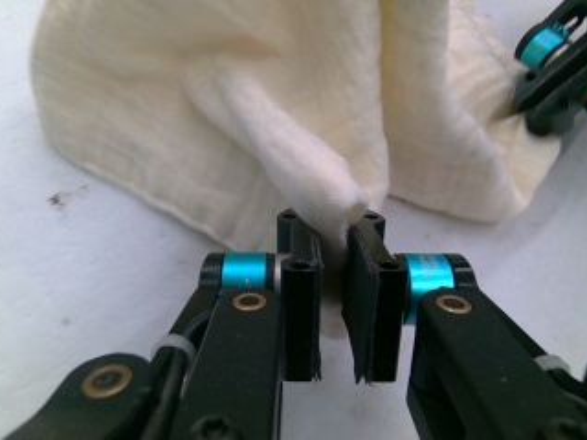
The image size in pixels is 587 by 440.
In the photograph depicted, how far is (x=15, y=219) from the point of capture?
5.20 inches

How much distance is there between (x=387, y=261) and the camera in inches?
3.14

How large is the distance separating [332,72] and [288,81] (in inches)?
0.46

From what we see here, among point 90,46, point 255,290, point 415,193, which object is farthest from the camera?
point 415,193

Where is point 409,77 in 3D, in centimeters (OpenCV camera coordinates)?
(3.0, -3.7, 10.3)

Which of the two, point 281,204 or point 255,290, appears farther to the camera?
point 281,204

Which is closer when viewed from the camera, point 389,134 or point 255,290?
point 255,290

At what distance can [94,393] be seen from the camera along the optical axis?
0.053 meters

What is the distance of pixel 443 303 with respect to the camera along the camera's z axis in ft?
0.239

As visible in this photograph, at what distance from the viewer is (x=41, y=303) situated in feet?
0.394

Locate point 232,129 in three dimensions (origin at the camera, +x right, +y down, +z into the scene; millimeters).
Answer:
(-16, -24, 105)

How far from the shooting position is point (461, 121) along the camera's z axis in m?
0.114

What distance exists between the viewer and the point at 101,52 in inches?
4.34

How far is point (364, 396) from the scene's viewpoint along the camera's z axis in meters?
0.117

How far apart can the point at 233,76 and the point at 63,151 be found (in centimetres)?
7.9

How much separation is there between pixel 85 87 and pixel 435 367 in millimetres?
124

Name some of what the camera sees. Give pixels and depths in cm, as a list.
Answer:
- cloth [266,101]: 9.8 cm

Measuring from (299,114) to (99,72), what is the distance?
0.063 metres
